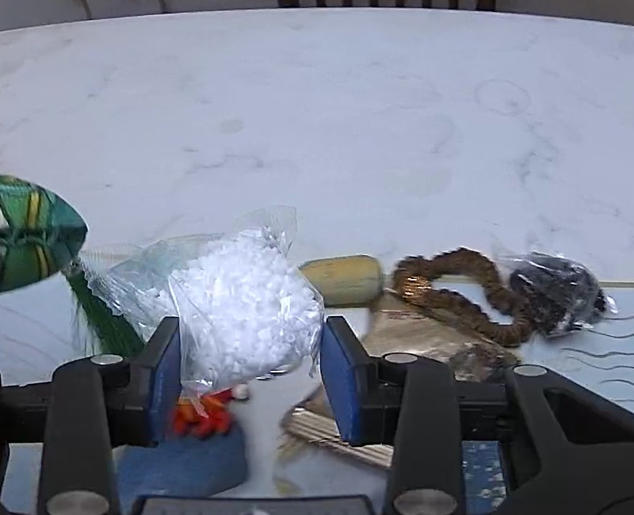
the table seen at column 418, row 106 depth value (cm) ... 43.8
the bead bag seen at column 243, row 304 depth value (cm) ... 14.8
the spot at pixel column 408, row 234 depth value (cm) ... 36.7
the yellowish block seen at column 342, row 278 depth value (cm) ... 32.8
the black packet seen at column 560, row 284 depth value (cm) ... 29.7
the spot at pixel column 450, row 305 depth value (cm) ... 30.7
